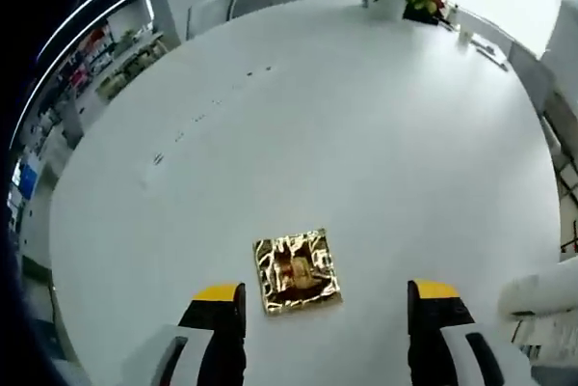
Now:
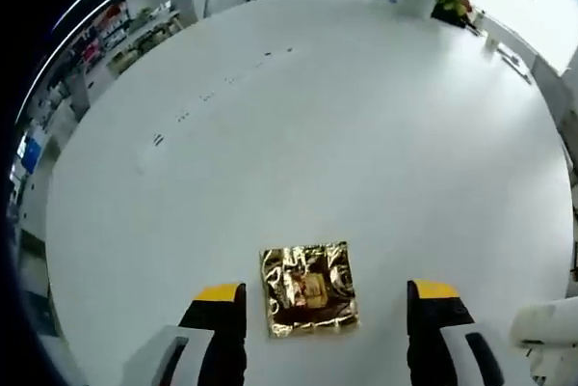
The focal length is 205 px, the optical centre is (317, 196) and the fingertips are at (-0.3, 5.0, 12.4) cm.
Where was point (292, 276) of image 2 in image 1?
[280, 261]
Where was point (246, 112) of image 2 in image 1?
[235, 128]
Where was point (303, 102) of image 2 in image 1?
[286, 113]
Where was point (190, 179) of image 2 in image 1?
[190, 191]
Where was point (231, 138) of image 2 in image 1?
[224, 152]
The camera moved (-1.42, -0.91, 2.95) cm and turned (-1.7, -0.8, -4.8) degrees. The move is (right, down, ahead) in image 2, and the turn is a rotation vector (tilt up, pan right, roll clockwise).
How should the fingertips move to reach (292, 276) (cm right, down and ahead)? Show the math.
Same point in image 1: (280, 261)
Lens distortion: small
Corrected for the turn = (280, 261) rotated by (1.7, 0.8, 4.8) degrees = (278, 251)
Parallax in y = 251 - 276 = -25 px
Pixels from centre = 251 - 196 = 55 px
Depth = (focal length · move down - pixels from centre · move ahead) / parallax = (205 · (-0.91) - 55 · 2.95) / (-25) = (-186.55 - 162.25) / (-25) = -348.8 / (-25) = 14.0 cm
Right of the camera ≈ -1.9 cm
Down from the camera ≈ 5.8 cm
Offset = (right, down, depth) - fingertips = (-1.9, 5.8, 14.0) - (-0.3, 5.0, 12.4) = (-1.6, 0.8, 1.6) cm
Between the fingers? no
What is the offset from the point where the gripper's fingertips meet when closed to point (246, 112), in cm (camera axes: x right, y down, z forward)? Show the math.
Same point in image 1: (235, 128)
Lens distortion: too large to triangulate
Depth by eye ≈ 19.4 cm
Right of the camera ≈ -7.6 cm
Down from the camera ≈ -8.9 cm
Offset = (right, down, depth) - fingertips = (-7.6, -8.9, 19.4) - (-0.3, 5.0, 12.4) = (-7.3, -13.9, 7.0) cm
Between the fingers? no
